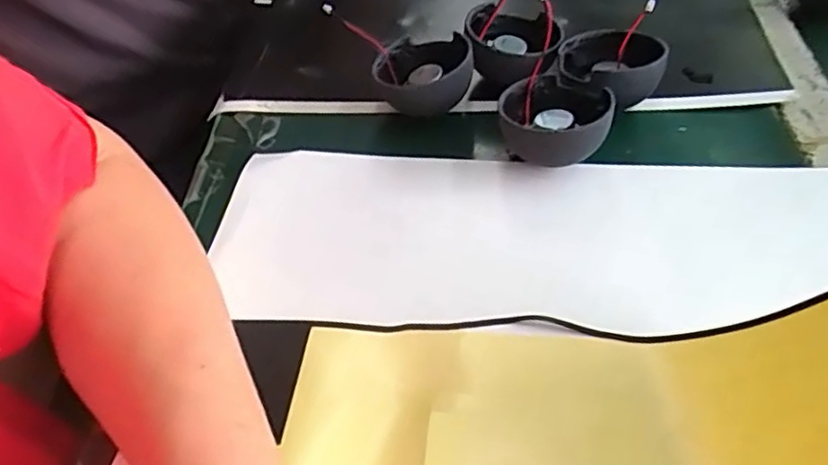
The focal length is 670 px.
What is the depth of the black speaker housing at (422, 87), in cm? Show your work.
Edge pixels: (371, 74), (473, 74)
Physical size ≈ 6.3 cm
Size in pixels = 473 - 371 = 102 px
Distance = focal length · physical size / size in pixels = 670 · 6.3 / 102 = 41.4 cm
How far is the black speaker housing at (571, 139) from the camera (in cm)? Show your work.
Edge pixels: (498, 118), (614, 118)
Physical size ≈ 6.6 cm
Size in pixels = 614 - 498 = 116 px
Distance = focal length · physical size / size in pixels = 670 · 6.6 / 116 = 38.1 cm
